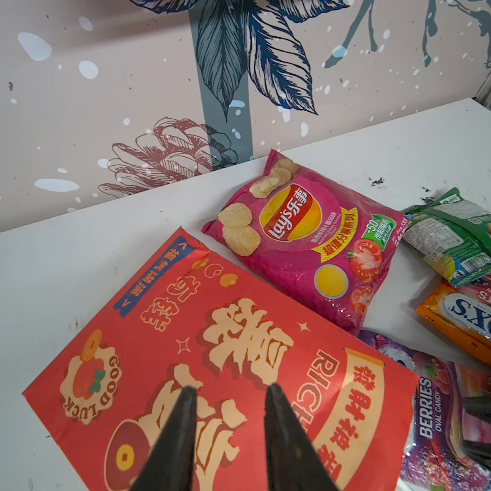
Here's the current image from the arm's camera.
Is the orange pack at [484, 322] to your left, gripper-wise? no
Tell me the along-axis distance from the gripper's tips to the orange pack at [484, 322]. I need it in cm. Roughly is fine. 19 cm ahead.
How close are the fingertips to the pink chip bag at [305, 251], distance-wise in cm? Roughly is fine. I'd put it at 29 cm.
